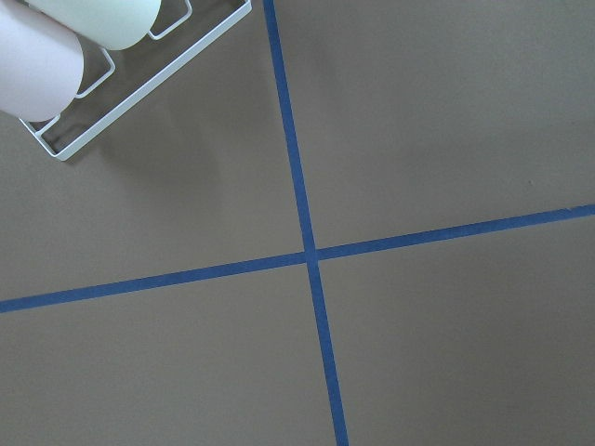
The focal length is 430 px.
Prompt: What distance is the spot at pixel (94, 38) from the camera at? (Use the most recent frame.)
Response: 0.297 m

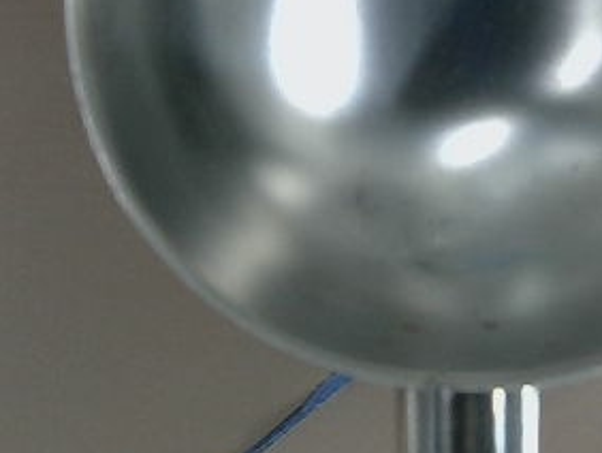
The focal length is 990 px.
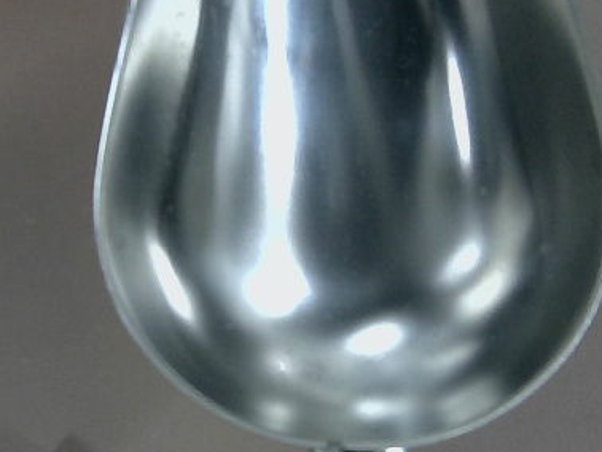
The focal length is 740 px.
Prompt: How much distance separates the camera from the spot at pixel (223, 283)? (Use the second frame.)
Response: 0.132 m

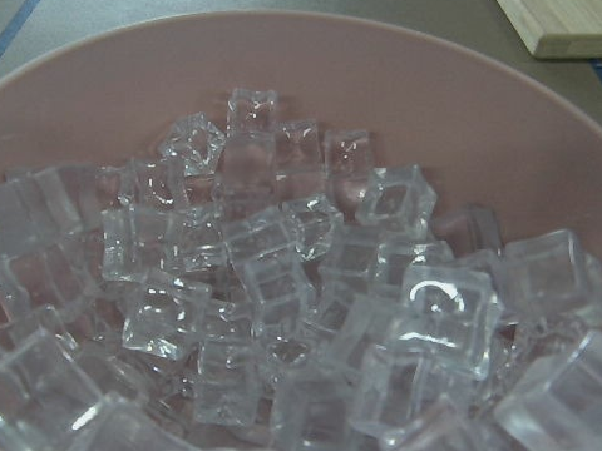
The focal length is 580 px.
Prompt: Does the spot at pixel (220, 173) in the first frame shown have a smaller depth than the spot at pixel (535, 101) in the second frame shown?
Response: no

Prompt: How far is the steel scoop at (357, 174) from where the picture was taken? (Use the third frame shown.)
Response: 0.142 m

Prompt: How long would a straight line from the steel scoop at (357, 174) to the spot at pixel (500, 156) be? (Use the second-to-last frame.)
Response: 0.028 m

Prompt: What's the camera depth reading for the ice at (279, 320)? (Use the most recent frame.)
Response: 0.188 m

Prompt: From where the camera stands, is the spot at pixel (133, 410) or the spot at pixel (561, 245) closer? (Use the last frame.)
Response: the spot at pixel (133, 410)

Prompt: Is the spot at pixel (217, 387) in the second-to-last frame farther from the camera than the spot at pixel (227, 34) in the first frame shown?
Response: no

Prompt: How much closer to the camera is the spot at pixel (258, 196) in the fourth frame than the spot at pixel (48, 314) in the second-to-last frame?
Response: 0.078 m

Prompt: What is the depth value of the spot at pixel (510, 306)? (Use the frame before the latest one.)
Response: 0.133 m

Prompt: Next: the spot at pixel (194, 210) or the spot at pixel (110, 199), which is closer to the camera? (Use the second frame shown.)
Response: the spot at pixel (194, 210)

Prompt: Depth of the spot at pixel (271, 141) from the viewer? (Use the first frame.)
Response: 0.387 m

